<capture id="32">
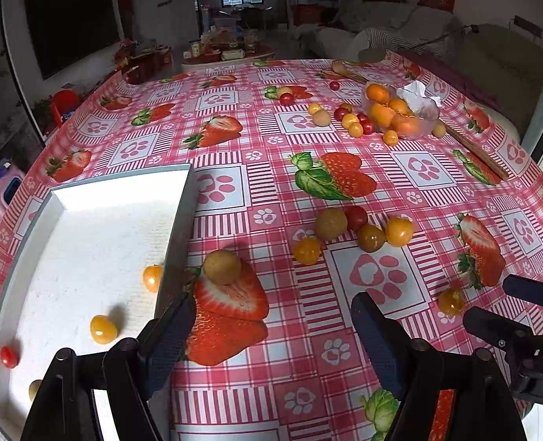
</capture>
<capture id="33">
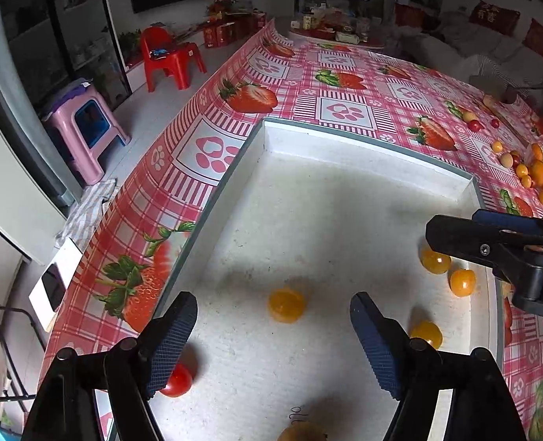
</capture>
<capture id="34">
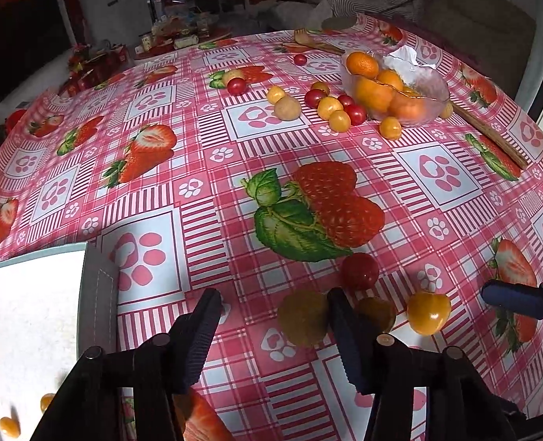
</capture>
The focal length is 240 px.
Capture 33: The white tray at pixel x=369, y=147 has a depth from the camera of 19.4 centimetres.
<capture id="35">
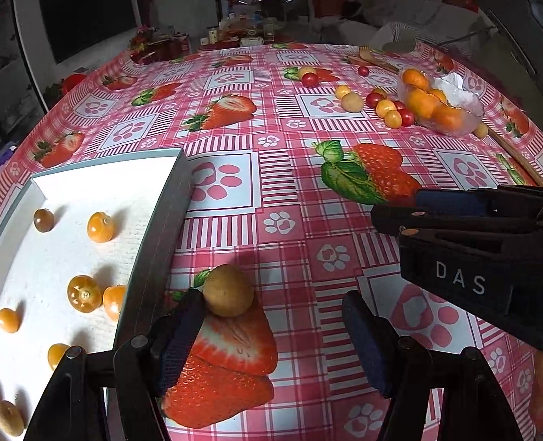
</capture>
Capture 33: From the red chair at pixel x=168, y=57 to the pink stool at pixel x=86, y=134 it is 88.4 centimetres.
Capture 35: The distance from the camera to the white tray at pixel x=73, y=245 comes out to 14.6 centimetres.
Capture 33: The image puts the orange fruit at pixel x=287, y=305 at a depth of 12.7 centimetres.
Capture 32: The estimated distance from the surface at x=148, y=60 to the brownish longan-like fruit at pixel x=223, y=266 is 364.4 centimetres.
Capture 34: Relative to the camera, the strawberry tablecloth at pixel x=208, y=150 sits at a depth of 20.0 centimetres.
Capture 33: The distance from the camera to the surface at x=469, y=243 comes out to 8.5 centimetres.
